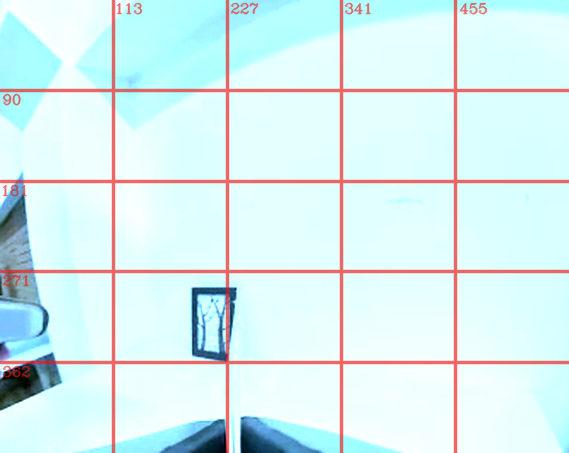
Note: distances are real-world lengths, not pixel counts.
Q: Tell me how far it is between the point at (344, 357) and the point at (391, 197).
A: It's about 27.0 centimetres.
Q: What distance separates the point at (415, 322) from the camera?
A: Close to 36.5 centimetres.
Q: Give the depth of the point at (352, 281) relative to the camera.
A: Roughly 40.7 centimetres from the viewpoint.
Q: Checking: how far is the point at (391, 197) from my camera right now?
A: Looks like 38.7 centimetres.
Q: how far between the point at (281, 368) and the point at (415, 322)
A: About 25.0 centimetres.
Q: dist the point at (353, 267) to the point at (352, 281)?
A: Estimated: 2.2 centimetres.
